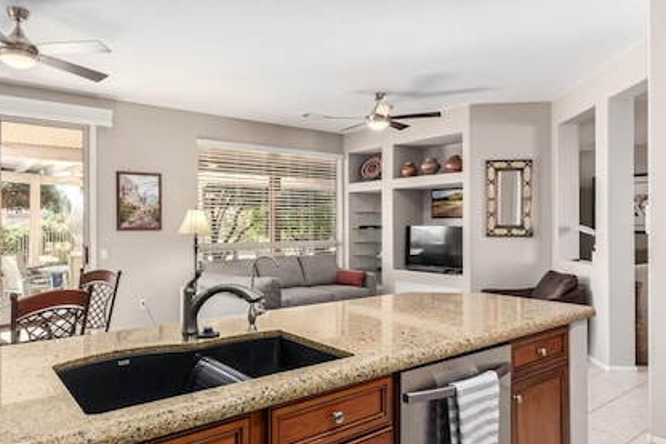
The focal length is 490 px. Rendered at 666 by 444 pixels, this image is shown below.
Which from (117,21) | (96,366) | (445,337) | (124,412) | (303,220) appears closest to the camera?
(124,412)

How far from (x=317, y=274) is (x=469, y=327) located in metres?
4.92

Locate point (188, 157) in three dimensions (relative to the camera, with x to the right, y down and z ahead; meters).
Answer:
(-1.78, -0.79, 5.84)

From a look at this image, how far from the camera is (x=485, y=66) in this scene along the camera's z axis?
14.7 ft

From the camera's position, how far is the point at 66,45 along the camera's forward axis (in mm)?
2850

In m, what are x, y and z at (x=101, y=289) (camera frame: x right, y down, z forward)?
(-1.82, 0.53, 3.72)

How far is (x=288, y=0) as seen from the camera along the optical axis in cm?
304

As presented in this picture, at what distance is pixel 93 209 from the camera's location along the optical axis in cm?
504

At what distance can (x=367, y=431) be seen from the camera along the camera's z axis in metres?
1.49

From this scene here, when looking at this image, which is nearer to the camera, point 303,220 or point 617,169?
point 617,169

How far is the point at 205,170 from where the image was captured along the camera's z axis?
618 centimetres

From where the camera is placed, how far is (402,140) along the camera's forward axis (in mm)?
6758

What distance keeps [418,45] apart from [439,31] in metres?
0.30

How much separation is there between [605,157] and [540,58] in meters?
1.11

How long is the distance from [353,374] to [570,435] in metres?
1.42

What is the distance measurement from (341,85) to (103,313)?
3103mm

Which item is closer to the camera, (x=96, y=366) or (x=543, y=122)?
(x=96, y=366)

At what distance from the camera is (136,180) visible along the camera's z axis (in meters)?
5.38

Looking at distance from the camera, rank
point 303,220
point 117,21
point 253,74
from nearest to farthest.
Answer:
point 117,21 → point 253,74 → point 303,220

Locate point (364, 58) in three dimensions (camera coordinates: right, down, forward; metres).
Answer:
(0.26, -1.40, 4.17)

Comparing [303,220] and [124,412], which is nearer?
[124,412]

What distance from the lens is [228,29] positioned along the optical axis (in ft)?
11.3

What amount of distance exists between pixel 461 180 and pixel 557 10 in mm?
2874
